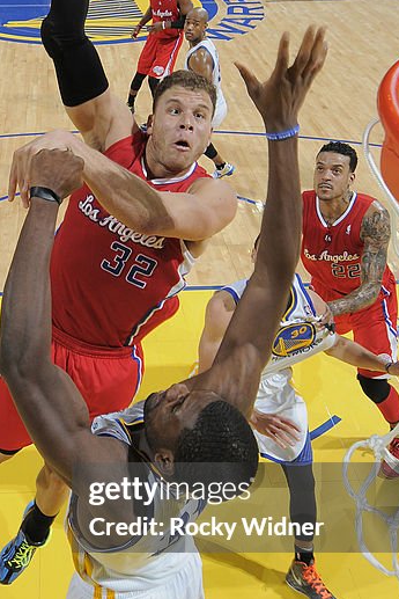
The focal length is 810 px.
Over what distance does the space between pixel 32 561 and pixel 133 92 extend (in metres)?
5.45

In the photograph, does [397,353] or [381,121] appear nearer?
[381,121]

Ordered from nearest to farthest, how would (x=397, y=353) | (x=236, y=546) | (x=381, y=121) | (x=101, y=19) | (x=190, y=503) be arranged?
(x=190, y=503)
(x=381, y=121)
(x=236, y=546)
(x=397, y=353)
(x=101, y=19)

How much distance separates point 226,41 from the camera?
10.1 meters

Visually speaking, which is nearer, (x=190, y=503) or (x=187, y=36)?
(x=190, y=503)

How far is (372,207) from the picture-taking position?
4.00m

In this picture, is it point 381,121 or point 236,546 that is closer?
point 381,121

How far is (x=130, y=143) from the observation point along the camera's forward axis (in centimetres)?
304

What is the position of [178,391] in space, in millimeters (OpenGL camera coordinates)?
(-47, -202, -1791)

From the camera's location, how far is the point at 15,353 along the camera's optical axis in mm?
1740

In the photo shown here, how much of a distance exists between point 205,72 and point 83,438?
4.55 metres

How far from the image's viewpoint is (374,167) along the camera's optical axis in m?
2.99

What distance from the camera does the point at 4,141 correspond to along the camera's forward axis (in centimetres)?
738

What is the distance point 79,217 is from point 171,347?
1.95 m

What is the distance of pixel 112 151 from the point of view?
119 inches

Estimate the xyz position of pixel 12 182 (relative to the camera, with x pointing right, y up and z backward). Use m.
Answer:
(-0.47, 0.29, -2.00)

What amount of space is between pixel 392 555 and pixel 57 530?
4.92 ft

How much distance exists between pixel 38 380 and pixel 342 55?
8.85 metres

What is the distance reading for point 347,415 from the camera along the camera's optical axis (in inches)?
175

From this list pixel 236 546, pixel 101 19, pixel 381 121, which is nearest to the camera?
pixel 381 121

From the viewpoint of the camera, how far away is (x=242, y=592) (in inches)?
136

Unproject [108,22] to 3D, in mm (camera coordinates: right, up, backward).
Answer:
(-1210, 3643, -10712)

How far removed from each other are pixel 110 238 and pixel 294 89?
1207mm
